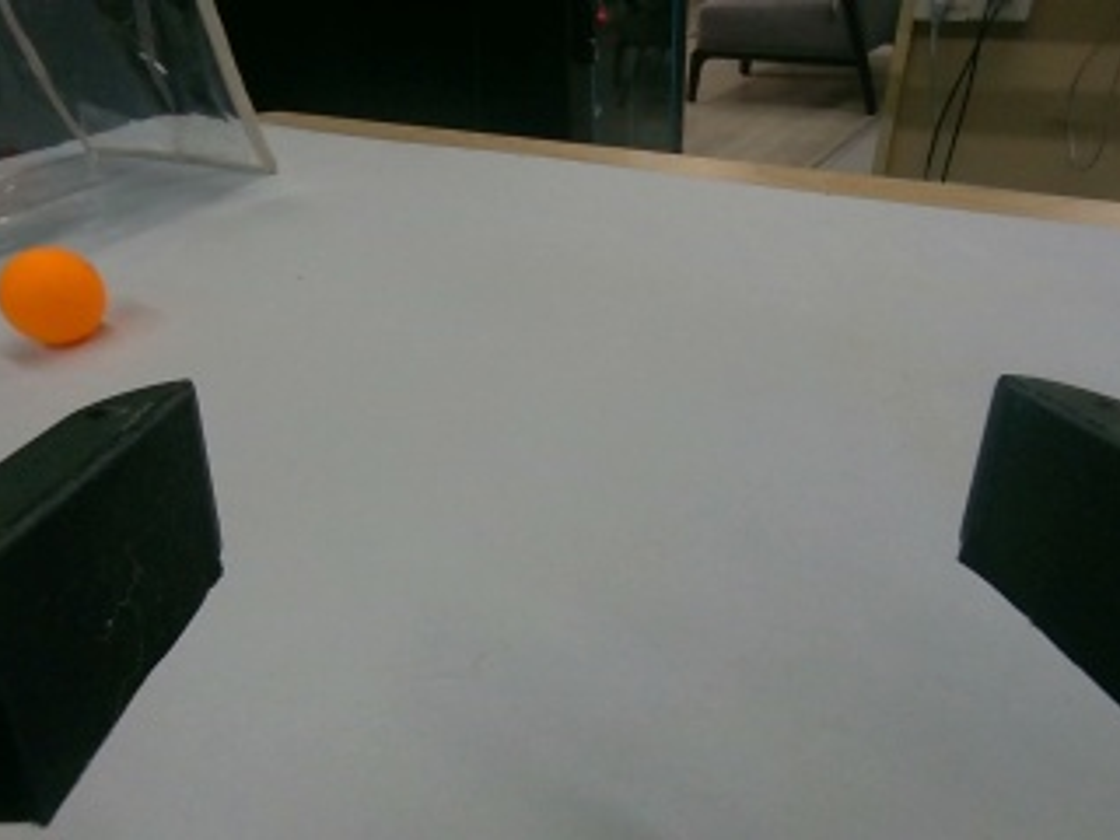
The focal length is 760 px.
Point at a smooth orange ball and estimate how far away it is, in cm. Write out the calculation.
Location: (47, 288)
Edges: (19, 330), (86, 263)
Size in the image = sqrt((86 - 19)^2 + (330 - 263)^2) = 95 px
Real size ≈ 3.8 cm
Distance = focal length * real size / size in the image = 760 * 3.8 / 95 = 30.4 cm
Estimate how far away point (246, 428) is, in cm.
26.4
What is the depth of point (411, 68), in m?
1.48
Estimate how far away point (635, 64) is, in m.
1.82
